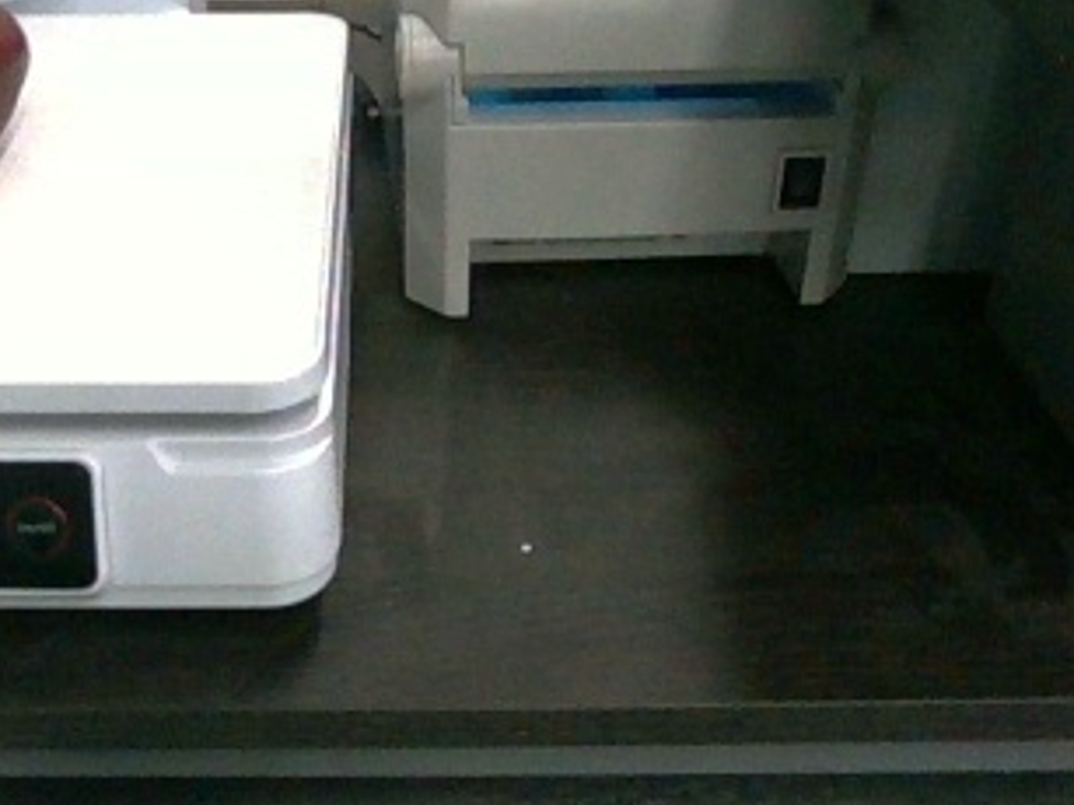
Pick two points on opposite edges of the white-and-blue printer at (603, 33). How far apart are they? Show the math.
Actual size ≈ 18.5 cm
Opposite edges: (384, 42), (901, 22)
Size in pixels = √((901 - 384)² + (42 - 22)²) = 517 px
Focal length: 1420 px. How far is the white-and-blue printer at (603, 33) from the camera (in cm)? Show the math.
Depth = focal length × actual size / size in pixels = 1420 × 18.5 / 517 = 50.8 cm
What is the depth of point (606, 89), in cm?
51.4
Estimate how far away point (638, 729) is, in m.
0.387
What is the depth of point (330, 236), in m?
0.434
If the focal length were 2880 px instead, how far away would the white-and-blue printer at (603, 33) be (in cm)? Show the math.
Depth = focal length × actual size / size in pixels = 2880 × 18.5 / 517 = 103.1 cm
